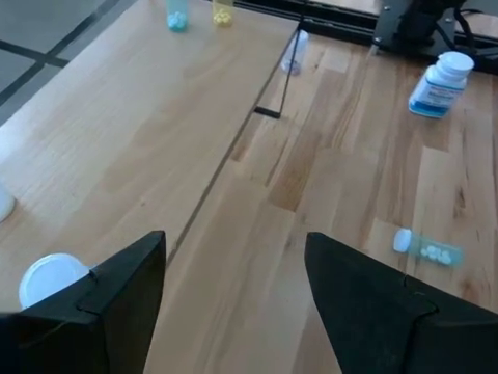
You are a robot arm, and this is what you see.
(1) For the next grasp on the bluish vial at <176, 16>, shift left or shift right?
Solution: Left
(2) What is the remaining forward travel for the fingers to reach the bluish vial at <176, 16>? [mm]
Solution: 313 mm
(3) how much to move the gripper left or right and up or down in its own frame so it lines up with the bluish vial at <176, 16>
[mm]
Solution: Left 50 mm / up 109 mm
